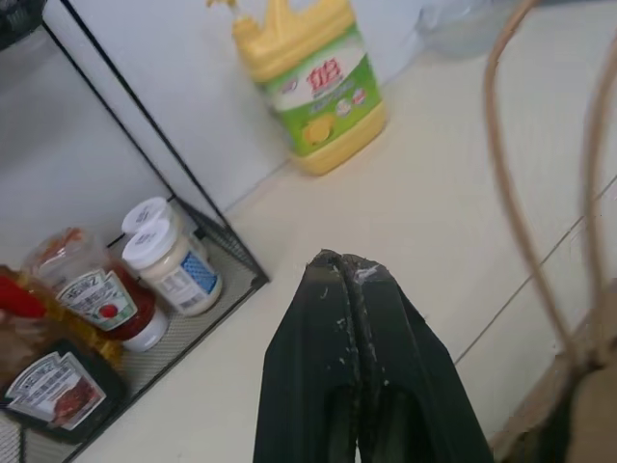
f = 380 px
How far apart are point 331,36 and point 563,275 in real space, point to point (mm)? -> ~349 millimeters
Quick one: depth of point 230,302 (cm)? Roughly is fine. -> ~41 centimeters
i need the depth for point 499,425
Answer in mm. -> ~226 millimeters
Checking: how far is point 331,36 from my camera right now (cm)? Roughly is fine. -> ~44 centimeters
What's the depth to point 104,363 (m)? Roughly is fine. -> ~0.36 meters
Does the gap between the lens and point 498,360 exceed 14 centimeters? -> yep
